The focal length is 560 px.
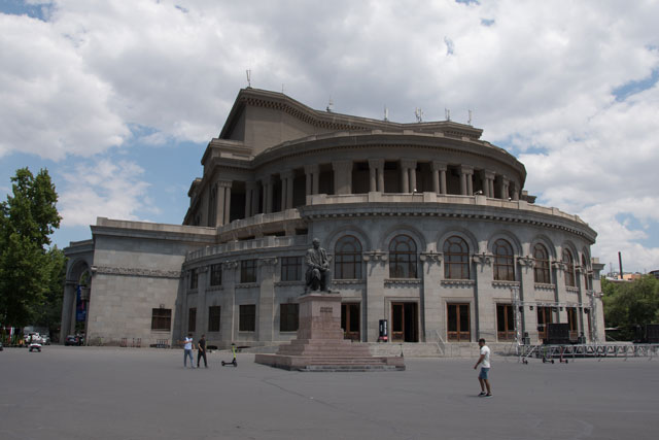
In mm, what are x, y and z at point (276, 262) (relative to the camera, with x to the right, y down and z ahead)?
(-4063, 3235, 42688)

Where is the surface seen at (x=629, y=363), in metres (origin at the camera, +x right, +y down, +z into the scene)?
(16.71, 7.97, 31.02)

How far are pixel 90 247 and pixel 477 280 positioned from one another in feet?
131

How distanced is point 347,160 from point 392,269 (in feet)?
54.6

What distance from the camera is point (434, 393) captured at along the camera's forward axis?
14703 millimetres

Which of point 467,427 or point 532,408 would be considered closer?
point 467,427

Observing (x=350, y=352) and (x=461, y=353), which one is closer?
(x=350, y=352)

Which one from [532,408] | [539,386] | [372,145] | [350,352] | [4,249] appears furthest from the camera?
[372,145]

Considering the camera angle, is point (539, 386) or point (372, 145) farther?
point (372, 145)

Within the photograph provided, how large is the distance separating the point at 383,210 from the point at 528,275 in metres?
12.2

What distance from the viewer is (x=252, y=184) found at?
61031 millimetres

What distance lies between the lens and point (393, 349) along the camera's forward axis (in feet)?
118

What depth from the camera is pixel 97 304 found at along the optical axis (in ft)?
164

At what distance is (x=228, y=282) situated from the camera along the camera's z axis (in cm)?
4534

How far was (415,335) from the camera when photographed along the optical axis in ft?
130

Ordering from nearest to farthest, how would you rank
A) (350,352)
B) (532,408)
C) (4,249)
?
(532,408) < (350,352) < (4,249)

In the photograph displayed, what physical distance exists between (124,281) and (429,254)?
94.3 ft

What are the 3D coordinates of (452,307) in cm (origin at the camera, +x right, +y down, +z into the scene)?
(883, 628, 3997)

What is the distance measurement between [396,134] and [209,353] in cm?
2677

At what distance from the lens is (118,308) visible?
166ft

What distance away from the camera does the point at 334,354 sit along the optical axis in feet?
77.3

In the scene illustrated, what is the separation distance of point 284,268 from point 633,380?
27351mm

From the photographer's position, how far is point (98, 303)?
164ft
